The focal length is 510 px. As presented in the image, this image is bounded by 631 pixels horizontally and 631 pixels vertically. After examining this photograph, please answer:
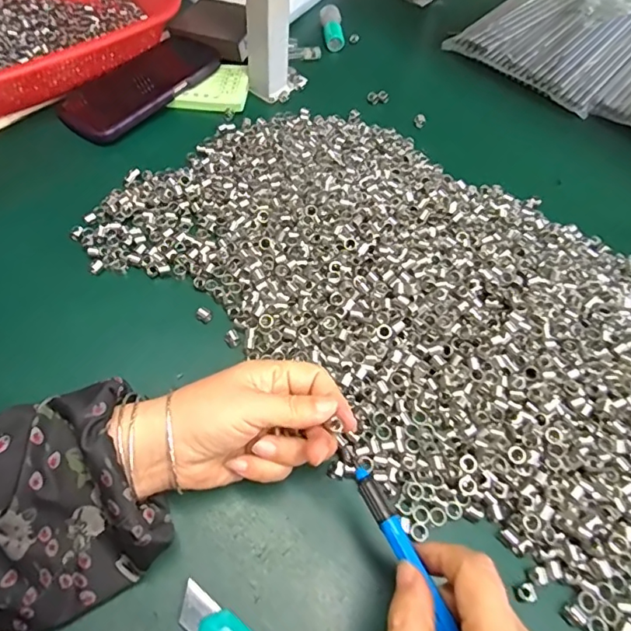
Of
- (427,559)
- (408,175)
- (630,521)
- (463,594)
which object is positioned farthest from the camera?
(408,175)

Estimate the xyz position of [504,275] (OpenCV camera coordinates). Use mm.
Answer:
(144, -31, 391)

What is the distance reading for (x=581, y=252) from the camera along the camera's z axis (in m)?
0.429

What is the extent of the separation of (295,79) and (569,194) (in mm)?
309

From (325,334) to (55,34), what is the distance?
45.6 centimetres

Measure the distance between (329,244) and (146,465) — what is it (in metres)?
0.213

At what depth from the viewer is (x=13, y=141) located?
0.486m

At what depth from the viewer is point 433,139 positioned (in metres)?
0.529

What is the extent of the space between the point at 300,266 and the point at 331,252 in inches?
1.05

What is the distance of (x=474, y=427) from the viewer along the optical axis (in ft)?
1.114

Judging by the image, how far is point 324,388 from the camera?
309 millimetres

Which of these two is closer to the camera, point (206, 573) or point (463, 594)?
point (463, 594)

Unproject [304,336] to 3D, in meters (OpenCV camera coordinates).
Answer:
(-0.008, 0.014, 0.366)

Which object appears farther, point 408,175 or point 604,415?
point 408,175

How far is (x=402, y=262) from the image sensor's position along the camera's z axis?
384mm

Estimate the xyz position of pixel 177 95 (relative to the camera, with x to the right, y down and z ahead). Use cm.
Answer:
(-14.3, -22.9, 51.0)

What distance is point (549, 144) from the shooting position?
0.534 meters

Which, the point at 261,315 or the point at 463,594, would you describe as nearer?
the point at 463,594

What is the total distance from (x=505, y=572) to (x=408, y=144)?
1.210ft

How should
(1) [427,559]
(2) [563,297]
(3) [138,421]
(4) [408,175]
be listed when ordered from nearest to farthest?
1. (1) [427,559]
2. (3) [138,421]
3. (2) [563,297]
4. (4) [408,175]

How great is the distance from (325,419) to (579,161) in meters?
0.409

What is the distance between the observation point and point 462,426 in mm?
342

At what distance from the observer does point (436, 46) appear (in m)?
0.621
